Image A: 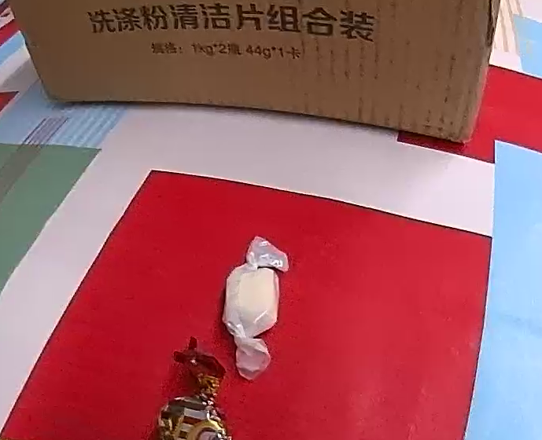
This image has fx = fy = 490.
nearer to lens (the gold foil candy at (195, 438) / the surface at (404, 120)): gold foil candy at (195, 438)
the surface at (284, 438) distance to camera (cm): 13
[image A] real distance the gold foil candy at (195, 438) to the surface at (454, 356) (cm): 9
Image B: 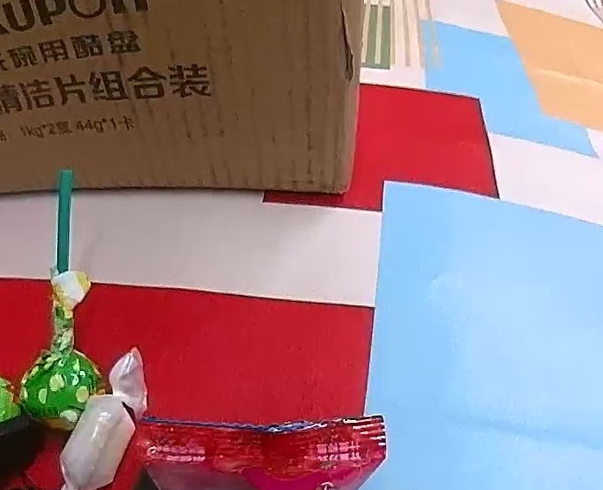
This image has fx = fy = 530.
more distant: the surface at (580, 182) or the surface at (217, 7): surface at (580, 182)
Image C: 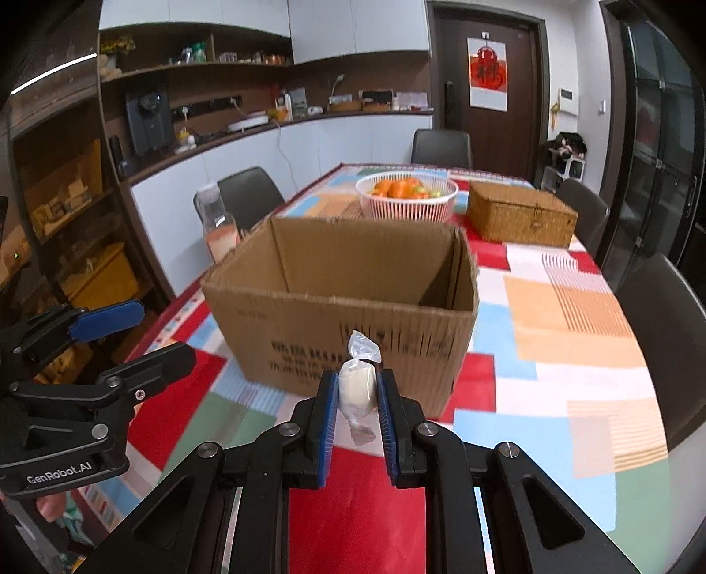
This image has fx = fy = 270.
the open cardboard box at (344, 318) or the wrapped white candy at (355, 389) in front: wrapped white candy
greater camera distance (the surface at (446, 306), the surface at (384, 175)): surface at (384, 175)
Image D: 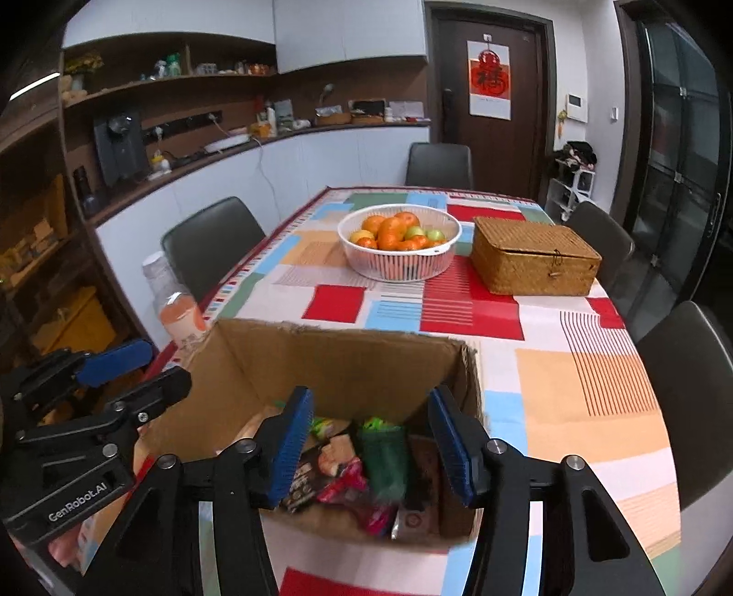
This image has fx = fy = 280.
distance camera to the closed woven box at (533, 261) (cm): 43
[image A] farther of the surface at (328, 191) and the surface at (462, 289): surface at (328, 191)
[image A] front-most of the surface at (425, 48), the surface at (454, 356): surface at (454, 356)
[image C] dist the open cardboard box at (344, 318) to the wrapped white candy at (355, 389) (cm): 7
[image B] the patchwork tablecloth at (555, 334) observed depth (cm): 17
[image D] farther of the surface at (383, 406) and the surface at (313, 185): surface at (313, 185)
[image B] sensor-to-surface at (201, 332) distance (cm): 17
